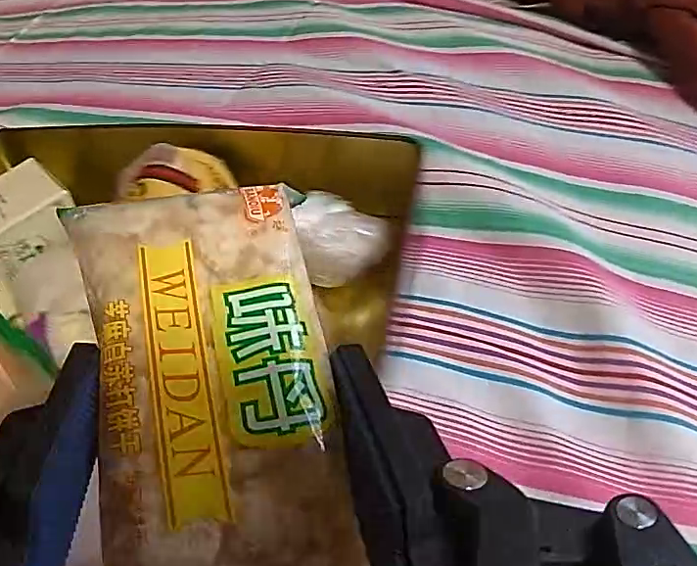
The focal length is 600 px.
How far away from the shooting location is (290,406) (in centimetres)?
10.8

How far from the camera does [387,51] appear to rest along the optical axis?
41.3cm

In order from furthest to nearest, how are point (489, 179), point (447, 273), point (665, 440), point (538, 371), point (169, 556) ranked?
point (489, 179) → point (447, 273) → point (538, 371) → point (665, 440) → point (169, 556)

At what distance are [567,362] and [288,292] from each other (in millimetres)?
166

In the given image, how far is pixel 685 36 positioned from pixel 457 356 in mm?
277

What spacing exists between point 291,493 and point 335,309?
17.7cm

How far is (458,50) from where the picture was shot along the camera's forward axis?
1.328 feet

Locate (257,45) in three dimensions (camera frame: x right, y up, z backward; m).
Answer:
(-0.067, 0.186, -0.444)

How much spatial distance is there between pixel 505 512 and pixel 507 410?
0.535 ft

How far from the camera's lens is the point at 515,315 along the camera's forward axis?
26.2 cm

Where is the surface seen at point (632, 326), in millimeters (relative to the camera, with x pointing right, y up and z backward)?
(129, -23, -249)

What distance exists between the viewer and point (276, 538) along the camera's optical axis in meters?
0.096

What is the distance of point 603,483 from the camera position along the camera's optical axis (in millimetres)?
209

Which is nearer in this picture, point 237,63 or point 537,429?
point 537,429

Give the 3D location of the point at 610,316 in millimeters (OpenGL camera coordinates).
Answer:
(119, -18, -254)

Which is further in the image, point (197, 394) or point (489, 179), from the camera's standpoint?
point (489, 179)

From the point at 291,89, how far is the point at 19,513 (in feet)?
1.188

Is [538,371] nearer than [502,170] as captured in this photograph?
Yes

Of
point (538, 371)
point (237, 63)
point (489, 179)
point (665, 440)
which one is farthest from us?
point (237, 63)

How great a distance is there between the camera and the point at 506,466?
0.218 m

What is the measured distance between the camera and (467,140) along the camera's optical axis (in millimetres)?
339

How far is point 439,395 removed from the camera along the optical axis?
240 mm

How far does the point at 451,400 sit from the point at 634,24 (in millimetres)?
309
